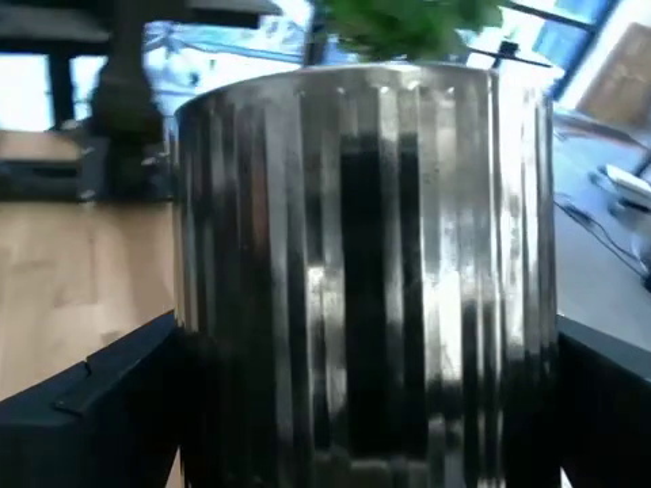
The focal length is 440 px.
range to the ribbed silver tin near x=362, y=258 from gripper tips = 4.9 centimeters
